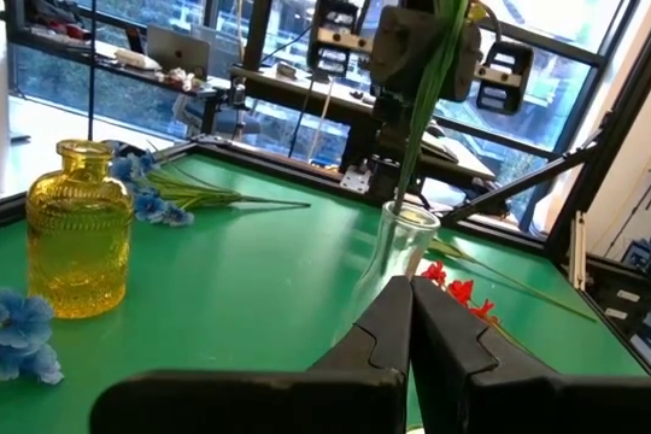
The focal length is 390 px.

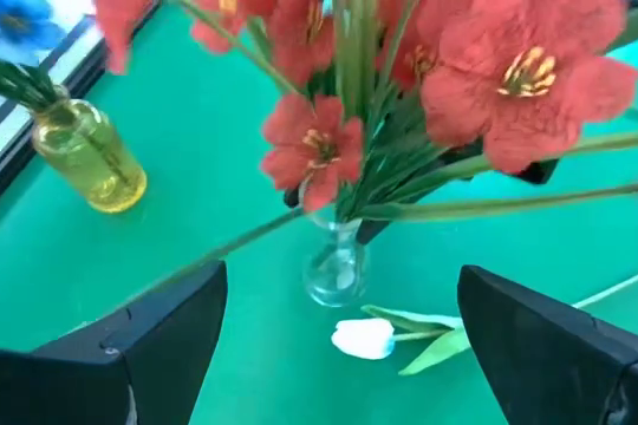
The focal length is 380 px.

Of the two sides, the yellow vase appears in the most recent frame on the left.
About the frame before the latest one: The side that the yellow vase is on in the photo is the left.
